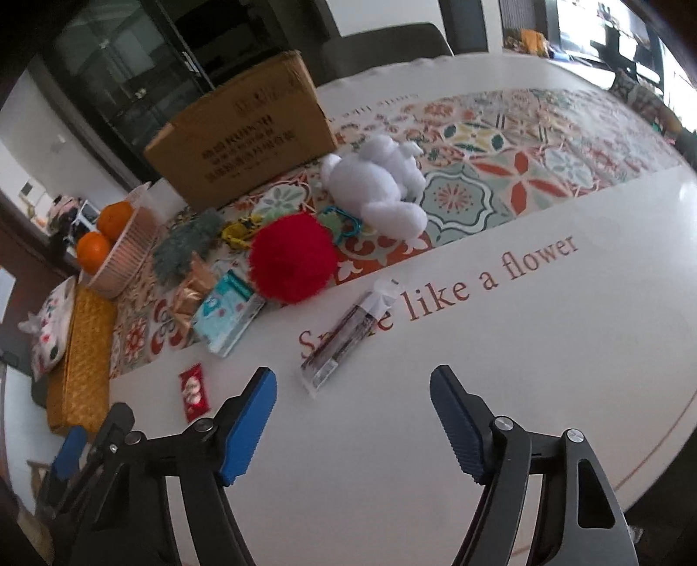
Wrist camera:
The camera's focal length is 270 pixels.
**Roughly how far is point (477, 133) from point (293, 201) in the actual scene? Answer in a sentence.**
The distance separating point (477, 133) and point (293, 201) is roughly 26.3 cm.

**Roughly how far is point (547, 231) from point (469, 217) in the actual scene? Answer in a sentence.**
The distance separating point (547, 231) and point (469, 217) is roughly 8.1 cm.

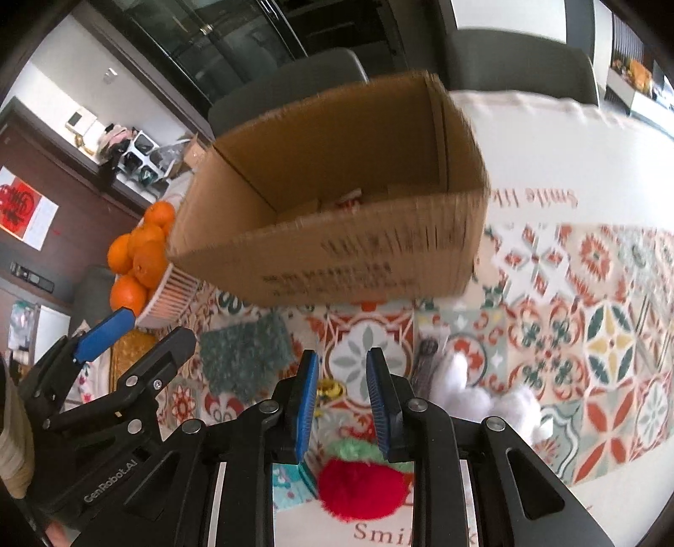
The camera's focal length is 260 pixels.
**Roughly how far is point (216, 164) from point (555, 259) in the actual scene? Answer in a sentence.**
The distance separating point (216, 164) and point (555, 259) is roughly 37.9 cm.

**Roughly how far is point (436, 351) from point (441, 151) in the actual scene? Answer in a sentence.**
The distance separating point (436, 351) and point (441, 151) is roughly 18.8 cm.

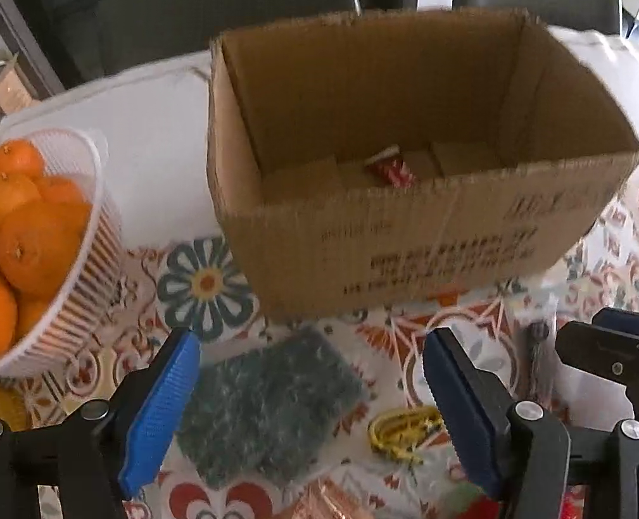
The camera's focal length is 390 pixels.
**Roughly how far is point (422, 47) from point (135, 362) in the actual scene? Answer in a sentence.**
The distance separating point (422, 47) and point (135, 362) is roughly 32.5 cm.

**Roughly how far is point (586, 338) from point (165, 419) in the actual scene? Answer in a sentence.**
The distance separating point (586, 338) and point (165, 419) is roughly 14.6 cm.

